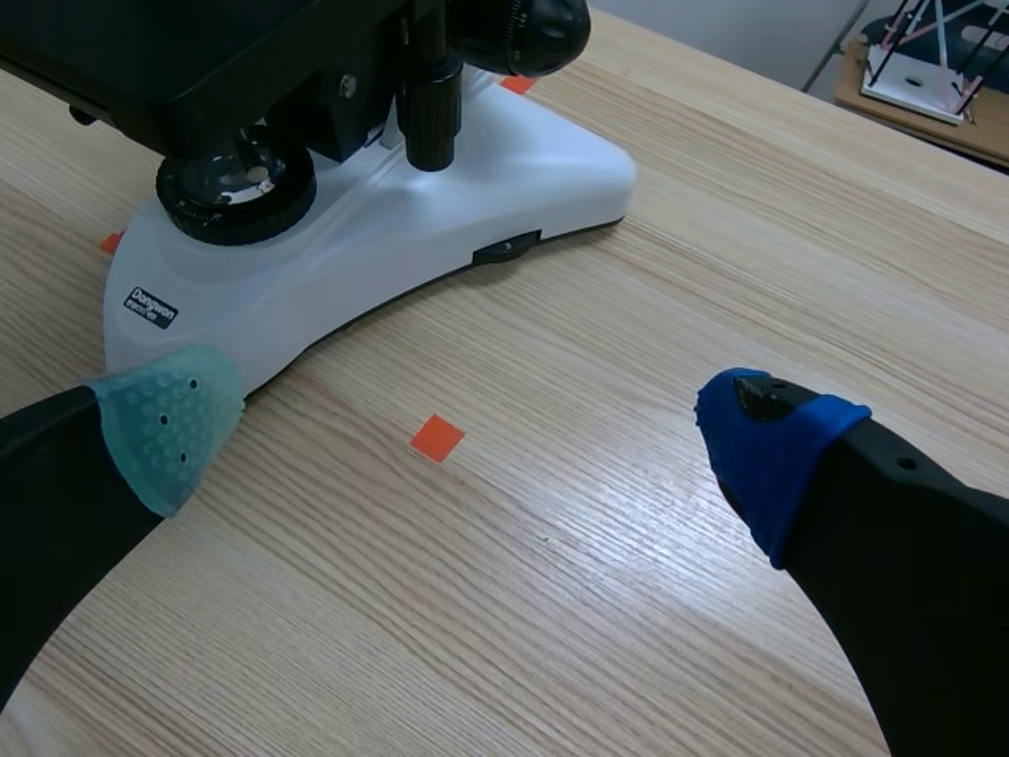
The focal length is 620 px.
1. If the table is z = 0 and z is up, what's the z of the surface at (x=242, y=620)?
0 mm.
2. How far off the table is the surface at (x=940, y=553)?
215 mm.
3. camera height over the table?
278 mm.
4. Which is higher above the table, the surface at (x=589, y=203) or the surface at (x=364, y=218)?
The surface at (x=364, y=218).
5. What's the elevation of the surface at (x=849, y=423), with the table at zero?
205 mm.
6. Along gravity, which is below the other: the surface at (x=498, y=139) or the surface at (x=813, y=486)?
The surface at (x=498, y=139).
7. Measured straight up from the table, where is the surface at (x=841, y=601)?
194 mm.
